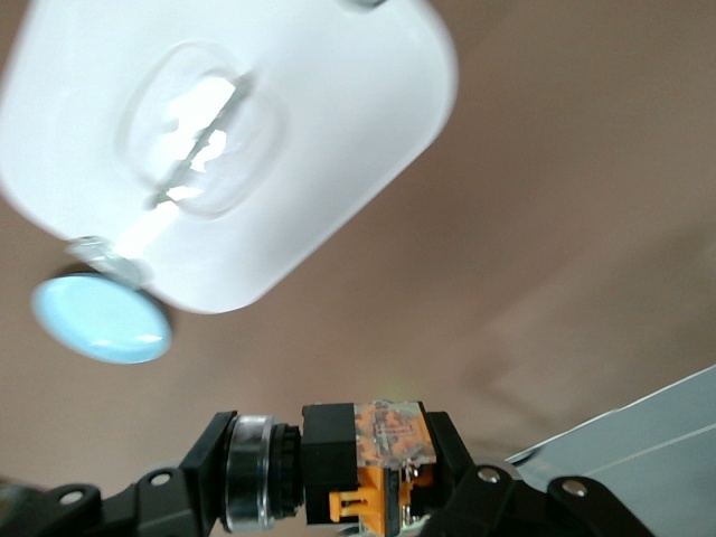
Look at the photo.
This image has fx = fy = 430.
[request] Pixel [137, 473] or pixel [469, 189], farther from camera?
[reply] pixel [137, 473]
[request] How far is pixel [493, 220] from me, looking through this camera?
[reply] about 20.5 inches
[request] Range to pixel [36, 124]?
[reply] about 12.2 inches
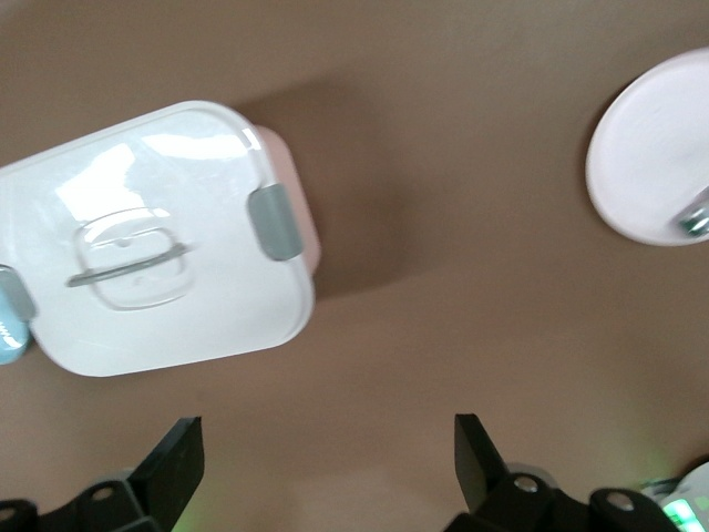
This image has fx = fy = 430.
[request] Pixel [369, 28] or pixel [318, 461], farther from camera?
[reply] pixel [318, 461]
[request] How far is pixel [604, 213] from me, looking through this camera?
[reply] about 17.9 inches
[request] Range to pixel [124, 385]?
[reply] about 27.4 inches
